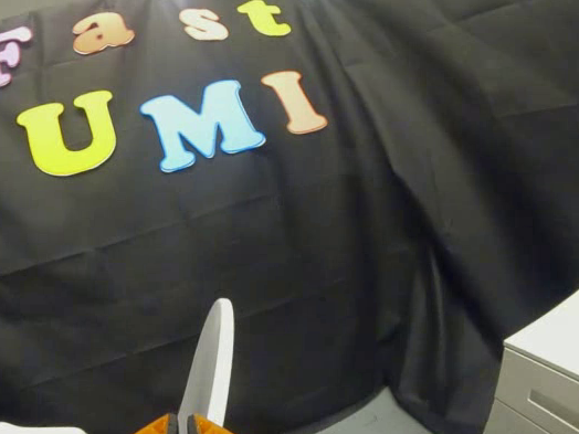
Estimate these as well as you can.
Pixel (87, 76) sits 917mm from the camera.
Comparing pixel (258, 247) with pixel (336, 83), the object at greater depth is pixel (336, 83).
The depth of pixel (503, 283) is 994mm.
Pixel (392, 237) sits 1289mm from the camera.
